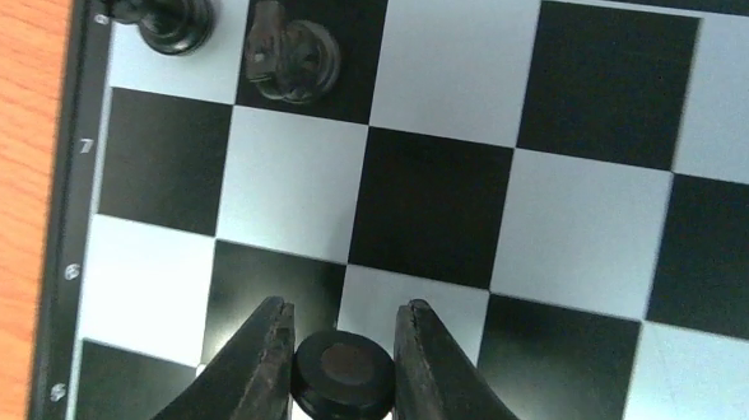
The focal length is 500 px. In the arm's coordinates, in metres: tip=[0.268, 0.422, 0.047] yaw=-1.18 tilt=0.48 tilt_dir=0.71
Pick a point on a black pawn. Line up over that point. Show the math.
Black pawn: pixel (340, 369)
Where the gripper would land: (361, 293)
Offset right in the picture ~ -0.001 m
Offset up in the picture ~ -0.007 m
Picture right, in the arm's axes = (cos(yaw), sin(yaw)) = (cos(-1.18), sin(-1.18)) = (0.381, -0.925)
Picture up, in the arm's axes = (-sin(yaw), cos(yaw)) = (0.925, 0.381)
Move = offset right * picture right + offset up * picture up = -0.001 * (0.381, -0.925) + (-0.007) * (0.925, 0.381) = (-0.007, -0.002) m
Goal = tip + move = (0.268, 0.422) + (-0.007, -0.002) = (0.261, 0.420) m
Length of the move = sqrt((-0.007)**2 + (-0.002)**2) = 0.007 m
Lined up already (within 0.02 m)? 0.007 < 0.02, so yes
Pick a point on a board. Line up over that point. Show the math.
Board: pixel (522, 158)
Where the gripper would land: (361, 293)
Offset right in the picture ~ 0.034 m
Offset up in the picture ~ 0.030 m
Picture right, in the arm's axes = (cos(yaw), sin(yaw)) = (cos(-1.18), sin(-1.18)) = (0.381, -0.925)
Picture up, in the arm's axes = (-sin(yaw), cos(yaw)) = (0.925, 0.381)
Move = offset right * picture right + offset up * picture up = 0.034 * (0.381, -0.925) + 0.030 * (0.925, 0.381) = (0.041, -0.020) m
Goal = tip + move = (0.268, 0.422) + (0.041, -0.020) = (0.309, 0.402) m
Length of the move = sqrt(0.041**2 + (-0.020)**2) = 0.046 m
Lined up already (within 0.02 m)? 0.046 >= 0.02, so no
